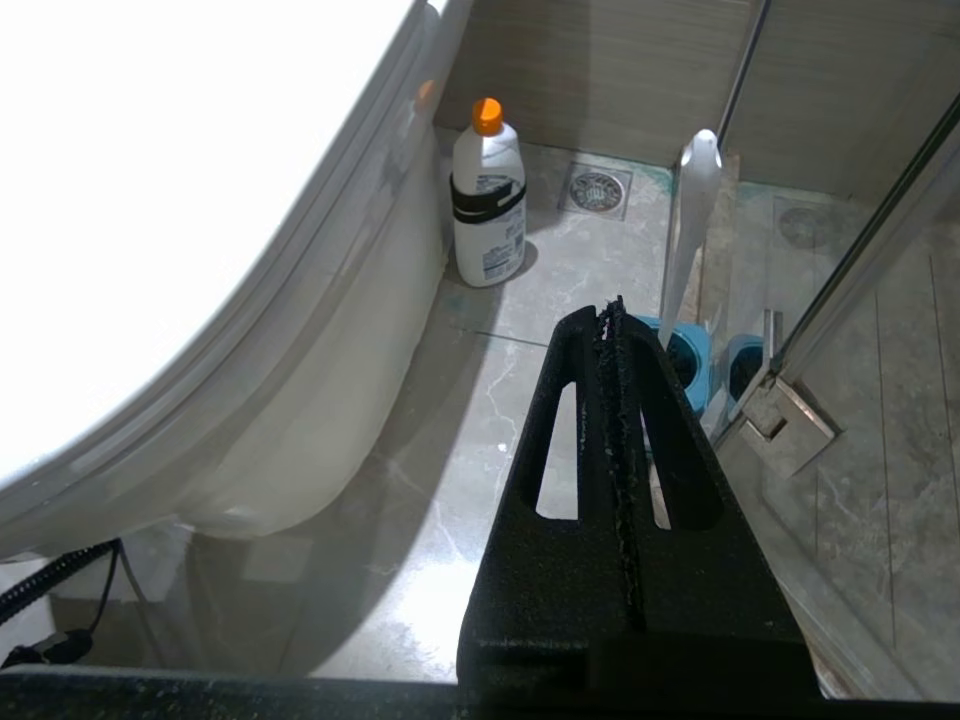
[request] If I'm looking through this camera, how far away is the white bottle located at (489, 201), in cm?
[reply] 70.8 cm
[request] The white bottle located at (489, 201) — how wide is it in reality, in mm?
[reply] 85 mm
